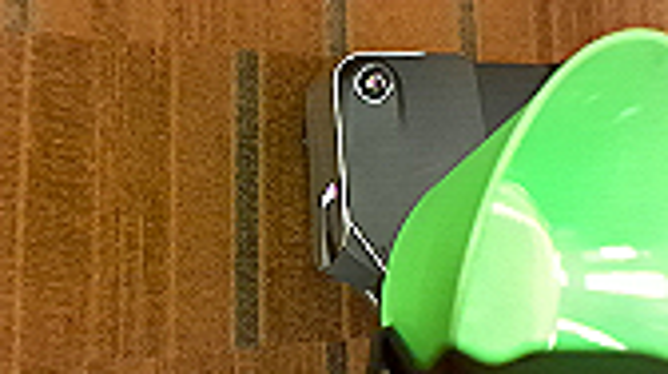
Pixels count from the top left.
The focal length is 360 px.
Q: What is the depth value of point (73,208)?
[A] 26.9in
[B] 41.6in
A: A
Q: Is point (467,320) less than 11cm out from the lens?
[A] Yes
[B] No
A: B
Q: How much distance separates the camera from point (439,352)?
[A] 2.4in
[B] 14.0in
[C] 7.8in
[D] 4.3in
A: D
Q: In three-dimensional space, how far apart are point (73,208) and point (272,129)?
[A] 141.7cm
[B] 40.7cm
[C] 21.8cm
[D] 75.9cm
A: B
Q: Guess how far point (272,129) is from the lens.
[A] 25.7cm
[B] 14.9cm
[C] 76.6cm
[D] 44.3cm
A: C
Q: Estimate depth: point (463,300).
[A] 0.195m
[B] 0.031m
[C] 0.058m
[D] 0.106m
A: D
